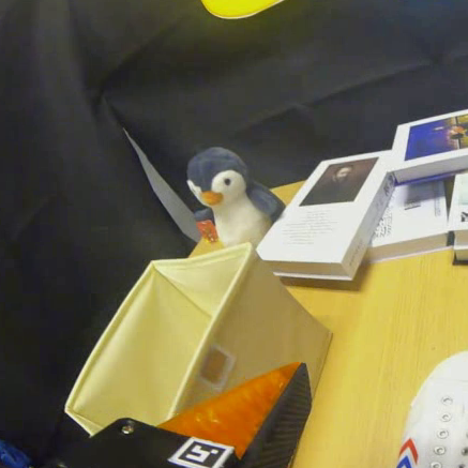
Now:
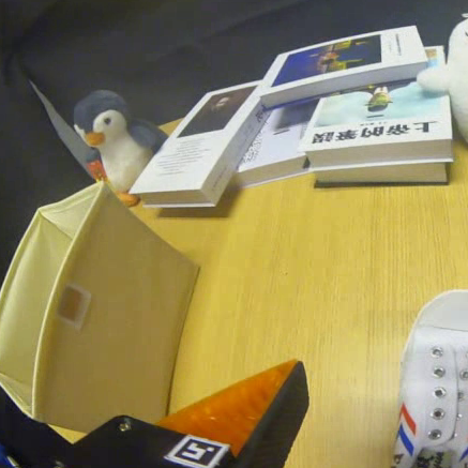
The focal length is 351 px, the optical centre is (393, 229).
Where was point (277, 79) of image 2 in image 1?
[408, 153]
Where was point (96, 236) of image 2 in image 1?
[244, 299]
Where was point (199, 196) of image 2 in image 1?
[337, 269]
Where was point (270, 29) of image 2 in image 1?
[379, 93]
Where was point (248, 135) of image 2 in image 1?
[379, 209]
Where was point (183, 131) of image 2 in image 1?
[305, 199]
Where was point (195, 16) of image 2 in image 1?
[303, 79]
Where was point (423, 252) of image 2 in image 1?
out of view
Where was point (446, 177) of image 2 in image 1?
out of view
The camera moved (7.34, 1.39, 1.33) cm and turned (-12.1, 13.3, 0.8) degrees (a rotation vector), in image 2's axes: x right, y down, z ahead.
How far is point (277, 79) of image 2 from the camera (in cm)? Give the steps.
Same point in image 1: (408, 153)
Lens distortion: too large to triangulate
Depth ≈ 44.1 cm
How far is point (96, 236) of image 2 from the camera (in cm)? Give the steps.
Same point in image 1: (244, 299)
Lens distortion: too large to triangulate
Depth ≈ 23.5 cm
